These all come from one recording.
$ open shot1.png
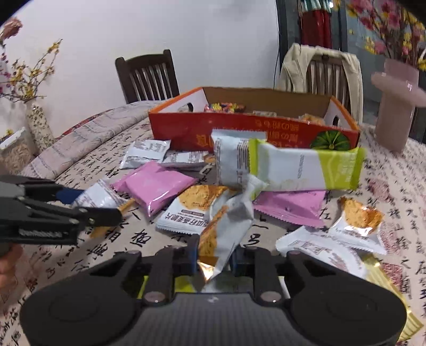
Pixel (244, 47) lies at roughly 1.377m from the camera.
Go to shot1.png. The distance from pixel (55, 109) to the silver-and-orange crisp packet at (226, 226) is 0.792m.
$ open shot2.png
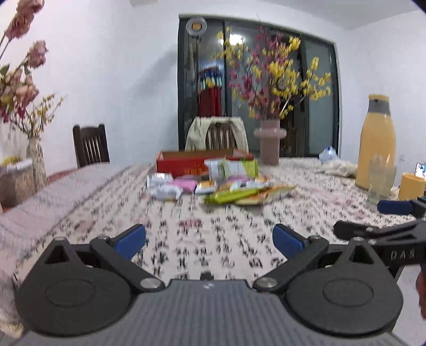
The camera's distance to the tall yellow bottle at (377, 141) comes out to 0.432m.
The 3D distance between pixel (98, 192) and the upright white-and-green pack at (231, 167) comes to 0.396m.
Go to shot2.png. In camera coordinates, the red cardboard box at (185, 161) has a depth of 0.624m.
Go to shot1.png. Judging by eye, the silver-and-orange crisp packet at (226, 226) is 0.117m from the camera.
